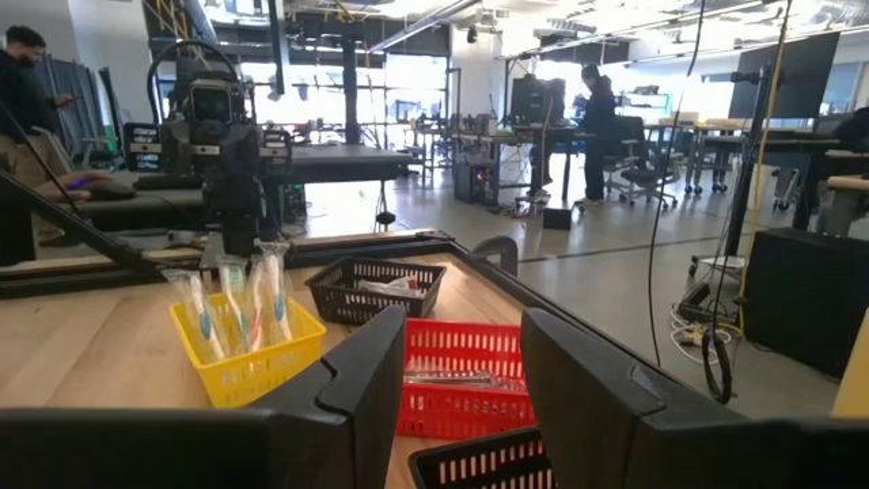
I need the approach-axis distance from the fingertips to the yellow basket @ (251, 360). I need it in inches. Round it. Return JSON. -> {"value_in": 9}
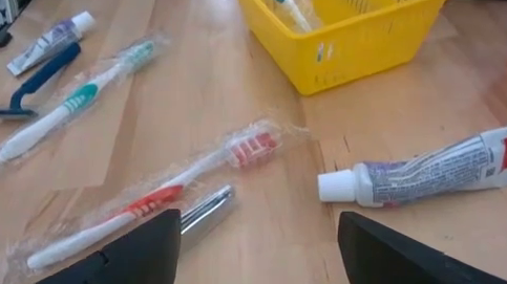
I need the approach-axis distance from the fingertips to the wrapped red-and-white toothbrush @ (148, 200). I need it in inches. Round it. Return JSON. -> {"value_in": 4}
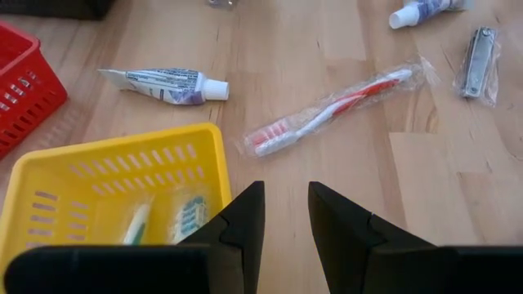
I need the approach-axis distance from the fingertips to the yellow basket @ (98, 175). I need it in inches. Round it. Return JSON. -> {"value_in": 2}
